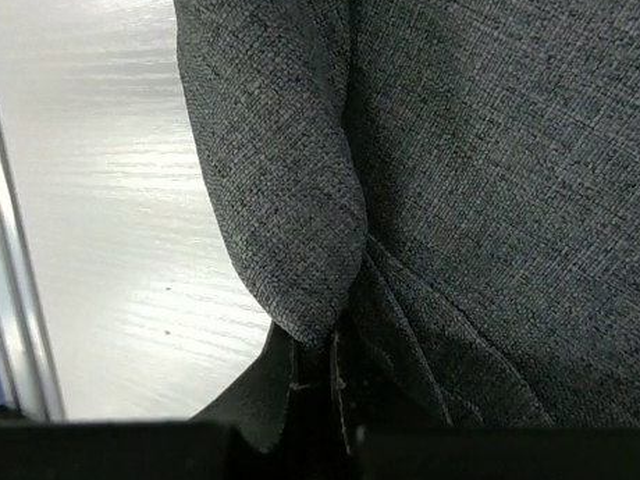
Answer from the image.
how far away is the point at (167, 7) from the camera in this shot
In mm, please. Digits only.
168
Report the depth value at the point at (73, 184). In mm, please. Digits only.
223
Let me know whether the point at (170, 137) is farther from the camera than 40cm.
nope
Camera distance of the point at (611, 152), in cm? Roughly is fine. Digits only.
11
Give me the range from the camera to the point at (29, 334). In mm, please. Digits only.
271
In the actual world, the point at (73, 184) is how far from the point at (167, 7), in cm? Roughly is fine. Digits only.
9
